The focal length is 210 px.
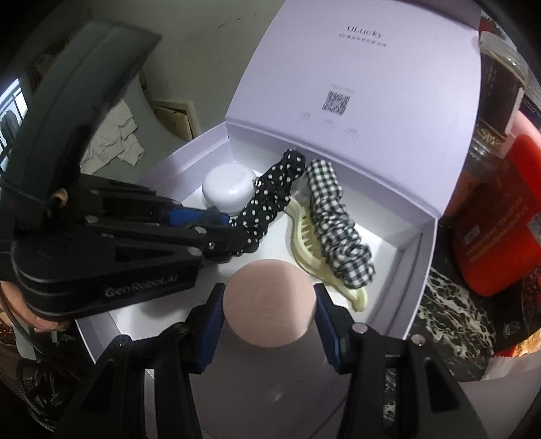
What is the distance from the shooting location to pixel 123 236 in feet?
0.244

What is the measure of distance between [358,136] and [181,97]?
798 mm

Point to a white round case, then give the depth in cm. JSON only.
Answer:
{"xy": [230, 189], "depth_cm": 16.7}

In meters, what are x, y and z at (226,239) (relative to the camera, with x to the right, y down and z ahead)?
(-0.027, 0.004, 0.134)

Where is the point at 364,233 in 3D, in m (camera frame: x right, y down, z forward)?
(0.087, 0.000, 0.174)

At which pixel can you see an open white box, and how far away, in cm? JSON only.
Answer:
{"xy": [419, 263], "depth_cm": 11.1}

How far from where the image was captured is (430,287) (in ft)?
0.470

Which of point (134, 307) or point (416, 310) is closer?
point (416, 310)

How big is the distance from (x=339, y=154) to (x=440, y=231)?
15.0cm

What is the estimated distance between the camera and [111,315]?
143 millimetres

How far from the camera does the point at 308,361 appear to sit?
0.401 ft

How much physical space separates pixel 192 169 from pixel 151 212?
8.9cm

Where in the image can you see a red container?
(500, 216)

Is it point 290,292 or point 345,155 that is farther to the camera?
point 345,155

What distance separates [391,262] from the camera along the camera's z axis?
0.156m

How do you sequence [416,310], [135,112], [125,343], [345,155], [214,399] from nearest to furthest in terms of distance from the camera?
[125,343], [416,310], [214,399], [345,155], [135,112]

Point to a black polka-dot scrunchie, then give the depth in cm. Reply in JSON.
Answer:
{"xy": [271, 199], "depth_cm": 16.2}

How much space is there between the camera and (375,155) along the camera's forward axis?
131 mm

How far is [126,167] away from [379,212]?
0.824 meters

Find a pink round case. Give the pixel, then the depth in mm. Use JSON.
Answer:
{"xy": [271, 301], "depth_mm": 101}

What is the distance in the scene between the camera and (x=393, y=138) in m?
0.120

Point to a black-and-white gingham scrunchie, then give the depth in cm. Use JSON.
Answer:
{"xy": [335, 216], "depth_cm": 12.3}

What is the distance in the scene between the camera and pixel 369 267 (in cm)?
10.8
